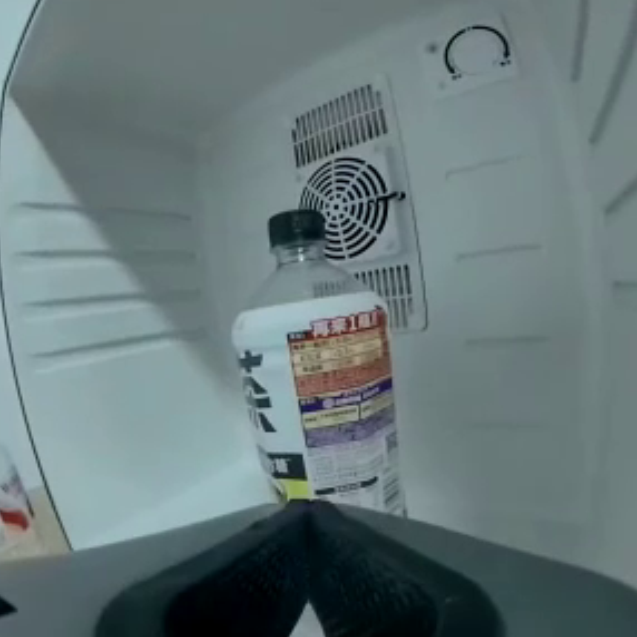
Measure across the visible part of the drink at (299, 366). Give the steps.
True size ≈ 7.1 cm
Endpoints: (240, 372), (390, 359)
Size in pixels = √((390 − 240)² + (372 − 359)²) = 151 px
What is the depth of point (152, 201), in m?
0.31
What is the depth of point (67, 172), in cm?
24.2
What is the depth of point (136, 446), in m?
0.29
